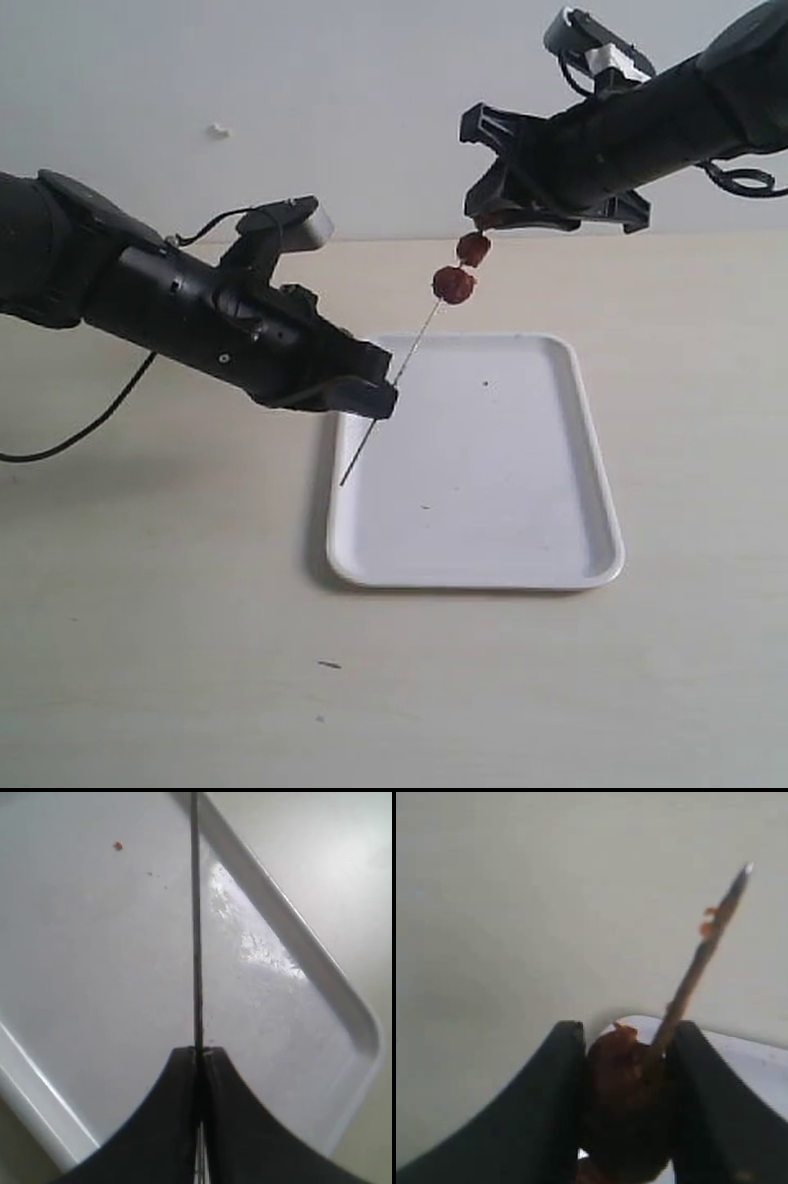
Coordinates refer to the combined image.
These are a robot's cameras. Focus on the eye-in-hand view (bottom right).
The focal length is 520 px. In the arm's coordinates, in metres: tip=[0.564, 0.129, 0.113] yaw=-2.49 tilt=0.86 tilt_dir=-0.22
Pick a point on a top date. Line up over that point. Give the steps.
Top date: at (620, 1098)
Going straight down, the gripper lands at: (631, 1061)
Error right in the picture: about 0.009 m, after correcting for the viewing angle (in raw pixels, the point is left of the landing spot)
Error up in the picture: about -0.007 m
Picture right, in the arm's axes = (cos(yaw), sin(yaw)) = (cos(-2.49), sin(-2.49)) = (-0.795, -0.606)
Picture up, in the arm's axes = (-sin(yaw), cos(yaw)) = (0.606, -0.795)
Move = error right * picture right + error up * picture up = 0.009 * (-0.795, -0.606) + (-0.007) * (0.606, -0.795) = (-0.011, 0.000) m
Target = tip + move = (0.564, 0.129) + (-0.011, 0.000) = (0.553, 0.129) m
Length of the move = sqrt((-0.011)^2 + 0.000^2) = 0.011 m
Lined up already (within 0.02 m)? 0.011 < 0.02, so yes
